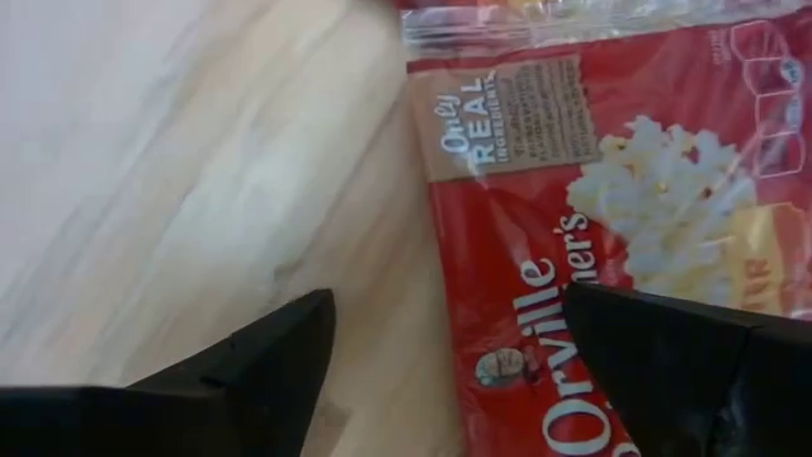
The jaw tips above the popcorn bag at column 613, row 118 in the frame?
No.
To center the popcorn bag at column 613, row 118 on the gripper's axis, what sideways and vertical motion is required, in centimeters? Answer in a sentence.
It's 4.7cm to the right and 4.6cm up in the gripper's frame.
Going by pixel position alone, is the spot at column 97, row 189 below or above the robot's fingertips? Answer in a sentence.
The spot at column 97, row 189 appears above the robot's fingertips in the picture.
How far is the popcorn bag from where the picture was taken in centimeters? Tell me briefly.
Roughly 11.5cm from the viewpoint.
